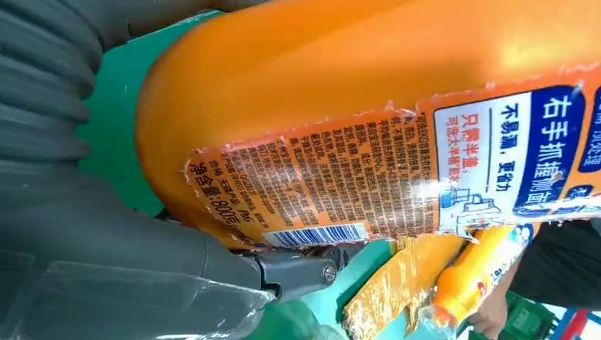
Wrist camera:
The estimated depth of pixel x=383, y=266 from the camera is 40.0cm.
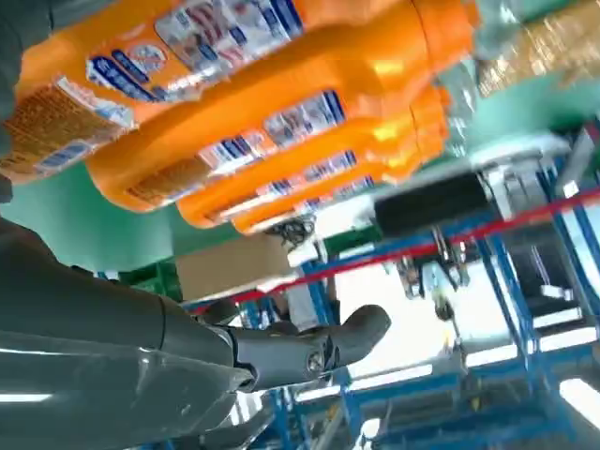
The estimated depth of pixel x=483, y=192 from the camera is 98.2cm.
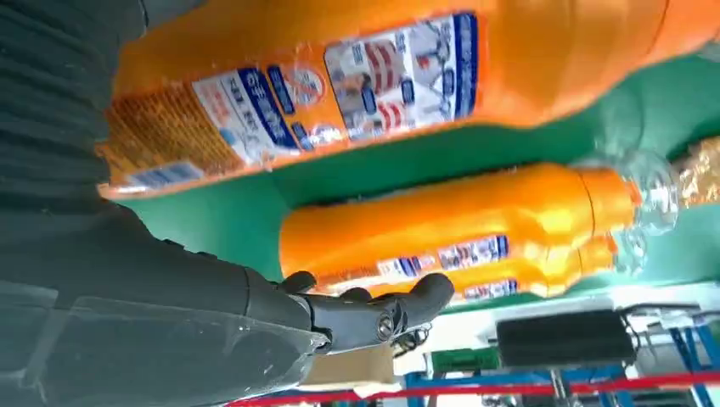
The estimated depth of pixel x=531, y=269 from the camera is 33.4cm.
